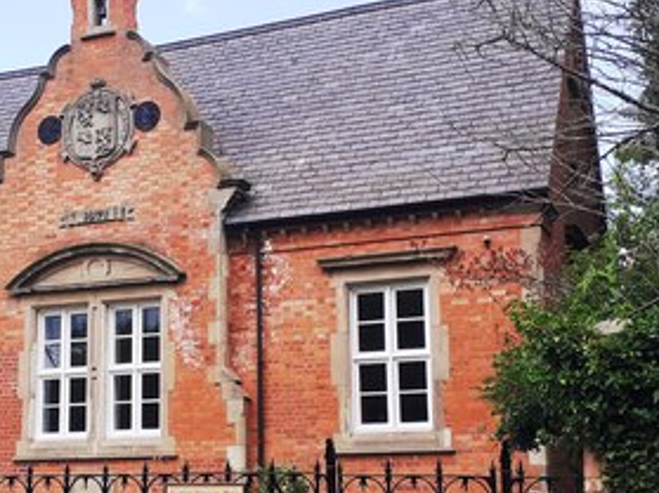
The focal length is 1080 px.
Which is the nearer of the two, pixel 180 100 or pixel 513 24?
pixel 513 24

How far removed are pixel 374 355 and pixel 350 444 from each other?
1.33 metres

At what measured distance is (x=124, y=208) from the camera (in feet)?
55.5

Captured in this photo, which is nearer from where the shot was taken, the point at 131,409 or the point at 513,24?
the point at 513,24

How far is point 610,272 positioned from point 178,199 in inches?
345

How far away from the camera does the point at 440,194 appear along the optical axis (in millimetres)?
15322

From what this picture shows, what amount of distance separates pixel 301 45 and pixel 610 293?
12081 millimetres

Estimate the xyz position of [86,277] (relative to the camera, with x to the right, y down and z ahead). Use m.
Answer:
(-3.85, 0.48, 16.86)

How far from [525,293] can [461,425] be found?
6.45ft

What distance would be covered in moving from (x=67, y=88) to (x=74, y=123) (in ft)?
2.30

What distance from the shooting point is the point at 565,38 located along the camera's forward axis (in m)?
8.52

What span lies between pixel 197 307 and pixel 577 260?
5708 mm

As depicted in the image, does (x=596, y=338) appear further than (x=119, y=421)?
No

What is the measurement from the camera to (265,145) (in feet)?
58.0

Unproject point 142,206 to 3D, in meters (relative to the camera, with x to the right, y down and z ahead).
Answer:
(-2.92, -0.63, 16.82)

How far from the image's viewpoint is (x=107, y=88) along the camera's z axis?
17433mm

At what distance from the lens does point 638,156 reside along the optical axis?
9858mm

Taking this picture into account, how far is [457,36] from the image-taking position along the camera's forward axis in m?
18.6

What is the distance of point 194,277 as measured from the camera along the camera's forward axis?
1630 cm

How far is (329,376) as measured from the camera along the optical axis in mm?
15463

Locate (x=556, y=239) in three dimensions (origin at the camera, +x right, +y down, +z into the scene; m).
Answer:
(3.21, -0.09, 15.92)
